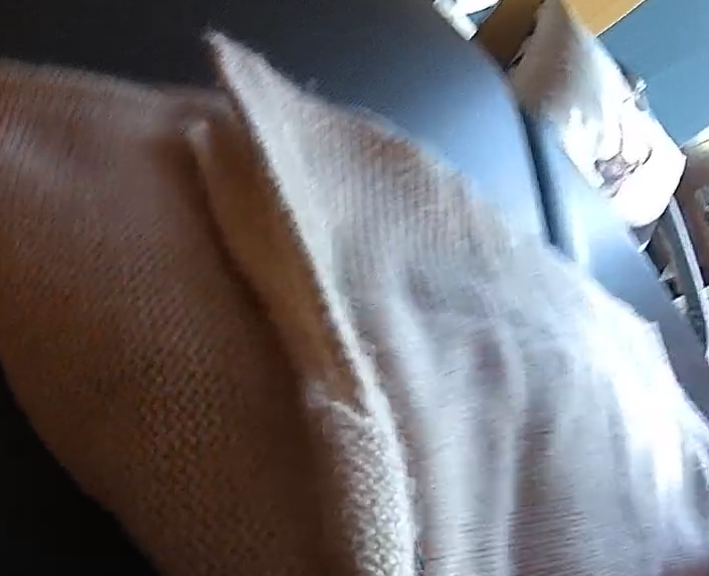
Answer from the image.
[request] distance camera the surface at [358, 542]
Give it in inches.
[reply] 3.0 in
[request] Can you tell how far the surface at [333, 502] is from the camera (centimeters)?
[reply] 8.0 cm
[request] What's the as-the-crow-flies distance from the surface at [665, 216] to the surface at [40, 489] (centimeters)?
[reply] 131.8 cm
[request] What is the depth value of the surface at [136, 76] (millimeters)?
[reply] 168 mm
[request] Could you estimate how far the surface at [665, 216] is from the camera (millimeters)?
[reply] 1189 mm
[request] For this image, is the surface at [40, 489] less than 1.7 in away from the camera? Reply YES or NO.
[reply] NO
